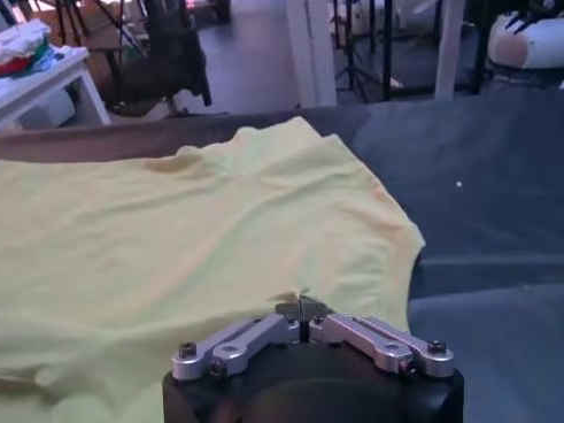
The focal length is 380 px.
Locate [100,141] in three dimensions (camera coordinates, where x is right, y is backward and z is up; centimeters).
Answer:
(-27.7, -57.5, 10.6)

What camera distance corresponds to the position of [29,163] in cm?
55.0

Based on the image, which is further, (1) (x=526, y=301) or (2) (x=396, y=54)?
(2) (x=396, y=54)

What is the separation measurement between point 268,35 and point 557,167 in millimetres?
4112

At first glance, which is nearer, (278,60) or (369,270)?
(369,270)

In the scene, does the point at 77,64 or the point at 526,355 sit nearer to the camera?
the point at 526,355

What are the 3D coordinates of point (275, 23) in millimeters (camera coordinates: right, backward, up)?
(-80, -4336, 2141)

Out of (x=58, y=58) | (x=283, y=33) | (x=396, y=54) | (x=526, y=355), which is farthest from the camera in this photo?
(x=283, y=33)

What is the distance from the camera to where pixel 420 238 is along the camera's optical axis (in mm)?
313

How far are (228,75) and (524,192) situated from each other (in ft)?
10.272

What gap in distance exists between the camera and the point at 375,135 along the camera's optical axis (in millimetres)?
472

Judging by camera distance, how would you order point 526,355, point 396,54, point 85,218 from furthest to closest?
1. point 396,54
2. point 85,218
3. point 526,355

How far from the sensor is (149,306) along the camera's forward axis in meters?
0.308

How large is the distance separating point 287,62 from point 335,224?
319.0 centimetres

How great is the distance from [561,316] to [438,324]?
80 mm

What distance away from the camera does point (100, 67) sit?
1.839 meters

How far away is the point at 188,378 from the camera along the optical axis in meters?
0.148

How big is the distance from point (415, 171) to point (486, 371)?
222 millimetres

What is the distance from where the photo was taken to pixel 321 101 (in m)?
1.191

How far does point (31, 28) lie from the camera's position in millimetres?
1040

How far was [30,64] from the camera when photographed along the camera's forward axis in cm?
98.8

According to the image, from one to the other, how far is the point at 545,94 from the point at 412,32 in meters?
3.189

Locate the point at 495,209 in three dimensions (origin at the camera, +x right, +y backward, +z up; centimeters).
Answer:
(19.3, -34.0, 0.1)
